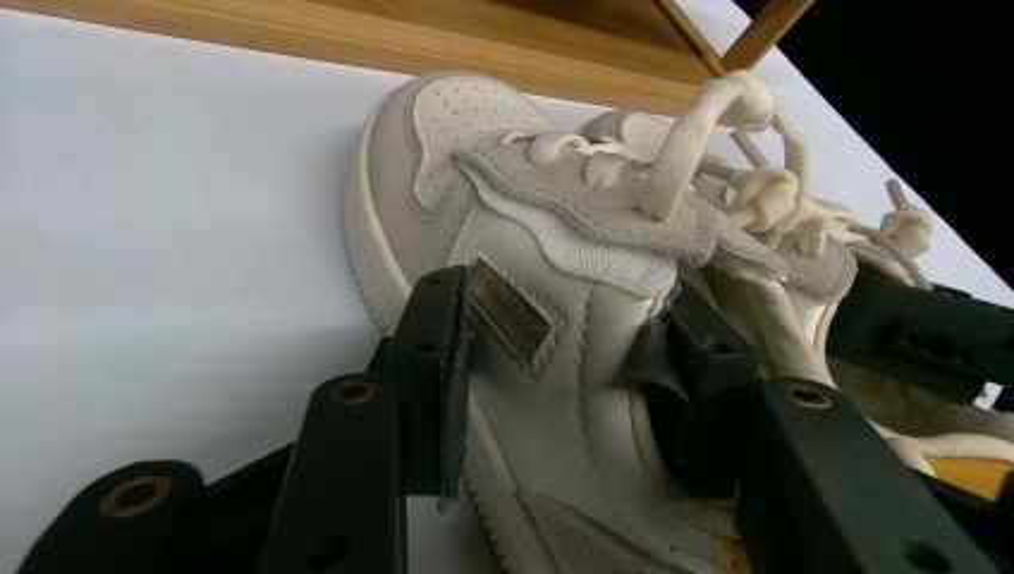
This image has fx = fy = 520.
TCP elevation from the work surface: 36 millimeters.
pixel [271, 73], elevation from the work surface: 0 millimeters.
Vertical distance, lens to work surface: 117 millimeters.
